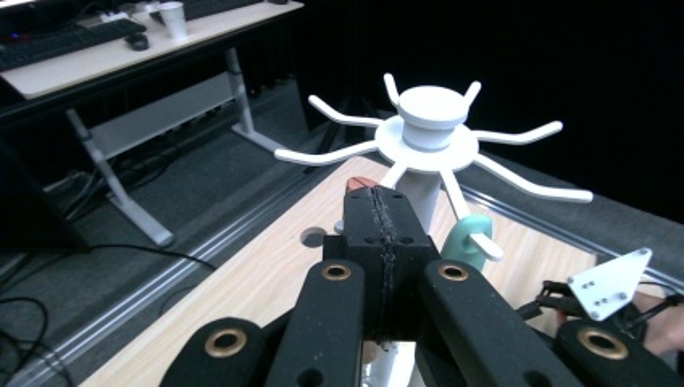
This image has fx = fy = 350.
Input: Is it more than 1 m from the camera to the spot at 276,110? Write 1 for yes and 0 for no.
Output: 1
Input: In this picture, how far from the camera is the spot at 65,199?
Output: The spot at 65,199 appears at a camera distance of 1.71 m.
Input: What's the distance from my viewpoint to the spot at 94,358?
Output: Judging by eye, the spot at 94,358 is 1.16 m from the camera.
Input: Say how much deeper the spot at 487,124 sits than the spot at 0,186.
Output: The front-to-back separation from the spot at 0,186 back to the spot at 487,124 is 0.42 m.
